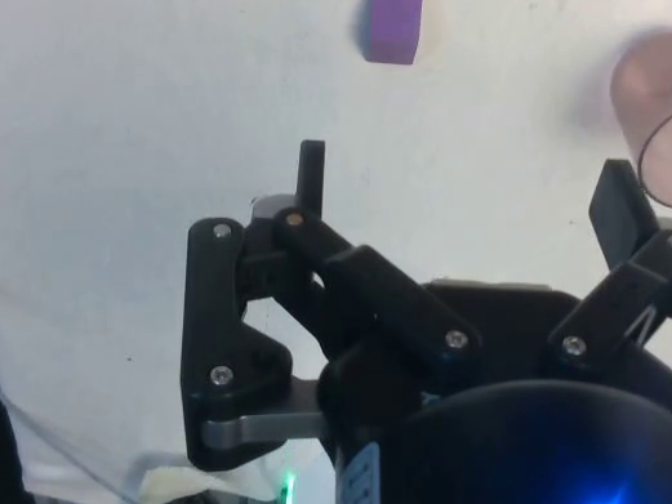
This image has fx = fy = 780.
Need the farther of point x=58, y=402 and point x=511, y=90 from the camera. point x=58, y=402
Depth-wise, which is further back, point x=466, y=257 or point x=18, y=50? point x=466, y=257
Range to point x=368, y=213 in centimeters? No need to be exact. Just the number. 56
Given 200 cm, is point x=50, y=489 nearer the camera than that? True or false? true
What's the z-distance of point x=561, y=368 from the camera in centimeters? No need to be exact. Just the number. 13
